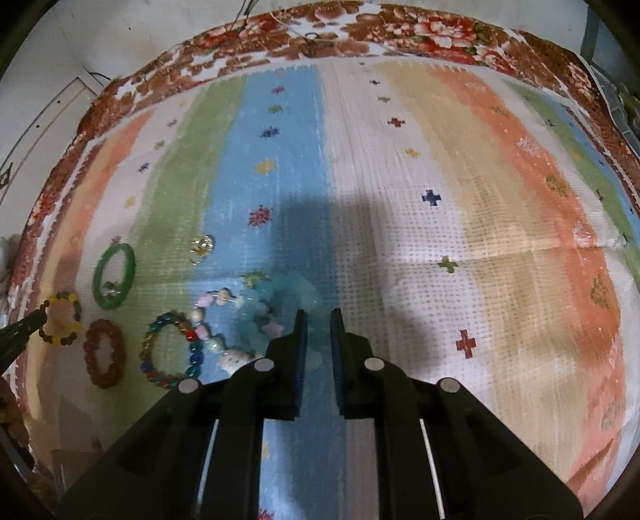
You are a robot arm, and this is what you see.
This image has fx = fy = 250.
The distance from the camera to the striped cloth near [440, 200] comes out to 0.185 m.
The striped cloth near [440, 200] and the spot at [424, 317] are 0.100 m apart.
The distance from the camera to the spot at [310, 98] is 0.280 m.
In the real scene, the spot at [367, 127] and the spot at [514, 189] are separated by 0.170 m, point to point.
The estimated depth of the spot at [125, 142] from the camera is 0.331 m.
Judging by eye, the spot at [348, 157] is 0.217 m from the camera.
Judging by eye, the spot at [514, 189] is 0.182 m from the camera.
